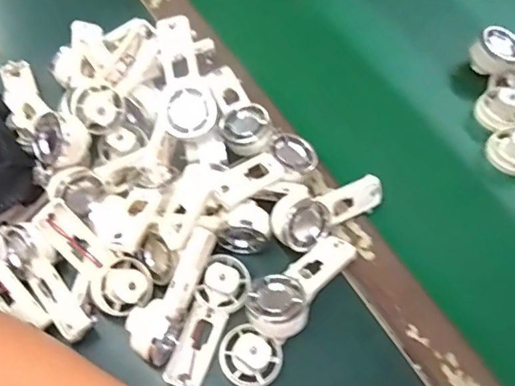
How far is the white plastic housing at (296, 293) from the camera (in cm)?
33.9
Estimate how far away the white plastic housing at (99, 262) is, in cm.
34.0
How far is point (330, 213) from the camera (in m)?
0.356
